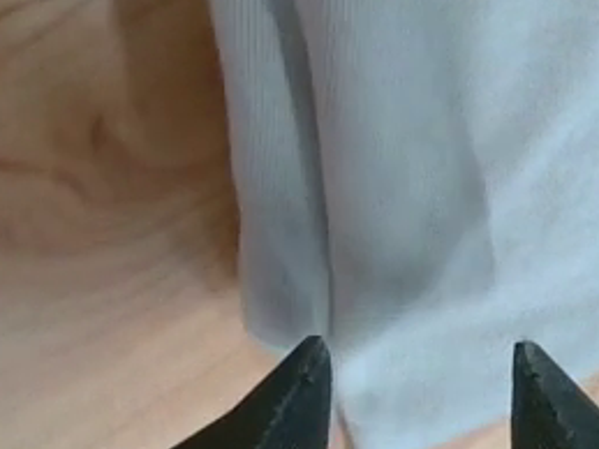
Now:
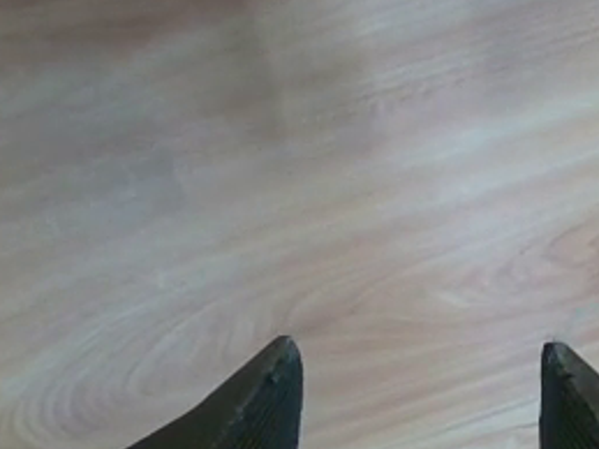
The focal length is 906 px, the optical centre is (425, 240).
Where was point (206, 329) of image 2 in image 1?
out of view
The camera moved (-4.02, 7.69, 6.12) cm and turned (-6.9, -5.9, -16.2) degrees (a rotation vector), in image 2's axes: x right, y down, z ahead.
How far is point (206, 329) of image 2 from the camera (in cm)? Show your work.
Same point in image 1: out of view, so can't triangulate
Estimated depth ≈ 19.6 cm
